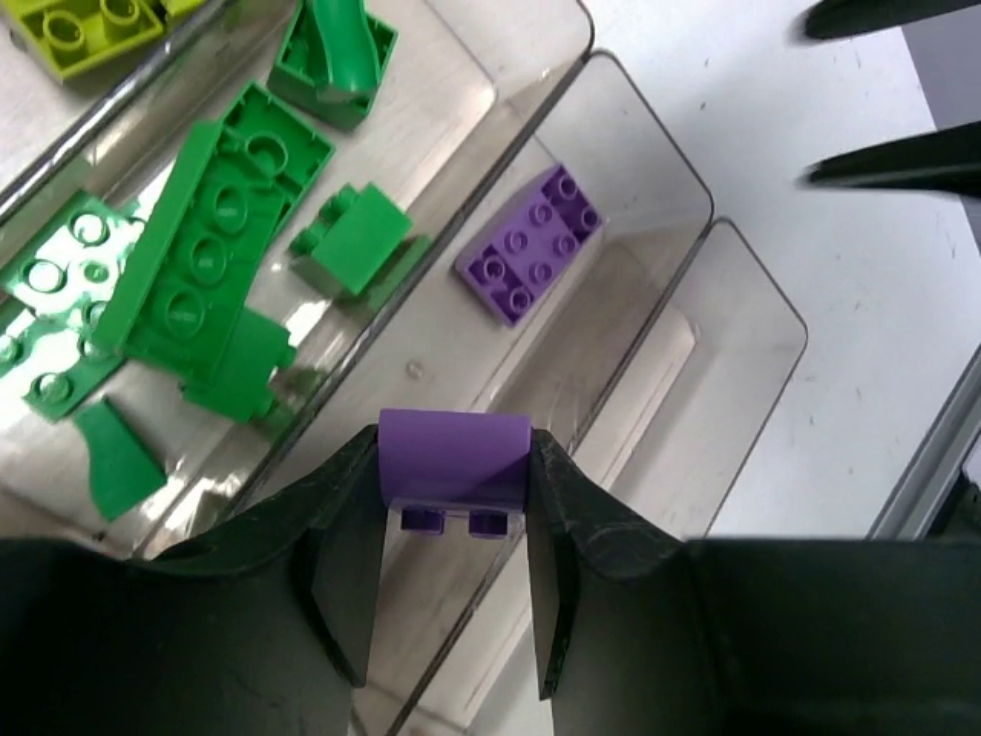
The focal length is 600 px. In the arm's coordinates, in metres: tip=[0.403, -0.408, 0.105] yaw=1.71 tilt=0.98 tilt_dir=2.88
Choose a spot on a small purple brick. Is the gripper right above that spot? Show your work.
Small purple brick: pixel (456, 448)
Going straight down, the gripper lands at: (457, 441)
Offset right in the image ≈ -0.010 m
Offset up in the image ≈ 0.001 m
Image right, in the arm's axes = (cos(yaw), sin(yaw)) = (cos(1.71), sin(1.71)) = (-0.139, 0.990)
Image up, in the arm's axes = (-sin(yaw), cos(yaw)) = (-0.990, -0.139)
Move = offset right × image right + offset up × image up = -0.010 × (-0.139, 0.990) + 0.001 × (-0.990, -0.139) = (0.000, -0.010) m
New position = tip + move = (0.403, -0.408) + (0.000, -0.010) = (0.403, -0.418) m
Length of the move = √(0.000² + (-0.010)²) = 0.010 m
Lined up (within 0.02 m)? 0.010 < 0.02, so yes
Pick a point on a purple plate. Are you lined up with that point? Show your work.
Purple plate: pixel (535, 247)
Going straight down, the gripper lands at: (457, 441)
Offset right in the image ≈ 0.069 m
Offset up in the image ≈ 0.065 m
Image right, in the arm's axes = (cos(yaw), sin(yaw)) = (cos(1.71), sin(1.71)) = (-0.139, 0.990)
Image up, in the arm's axes = (-sin(yaw), cos(yaw)) = (-0.990, -0.139)
Move = offset right × image right + offset up × image up = 0.069 × (-0.139, 0.990) + 0.065 × (-0.990, -0.139) = (-0.074, 0.059) m
New position = tip + move = (0.403, -0.408) + (-0.074, 0.059) = (0.329, -0.349) m
Length of the move = √((-0.074)² + 0.059²) = 0.095 m
Lined up (within 0.02 m)? 0.095 ≥ 0.02, so no
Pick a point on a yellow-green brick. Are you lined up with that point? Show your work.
Yellow-green brick: pixel (77, 31)
Going straight down, the gripper lands at: (457, 441)
Offset right in the image ≈ -0.083 m
Offset up in the image ≈ 0.110 m
Image right, in the arm's axes = (cos(yaw), sin(yaw)) = (cos(1.71), sin(1.71)) = (-0.139, 0.990)
Image up, in the arm's axes = (-sin(yaw), cos(yaw)) = (-0.990, -0.139)
Move = offset right × image right + offset up × image up = -0.083 × (-0.139, 0.990) + 0.110 × (-0.990, -0.139) = (-0.097, -0.097) m
New position = tip + move = (0.403, -0.408) + (-0.097, -0.097) = (0.306, -0.505) m
Length of the move = √((-0.097)² + (-0.097)²) = 0.137 m
Lined up (within 0.02 m)? 0.137 ≥ 0.02, so no
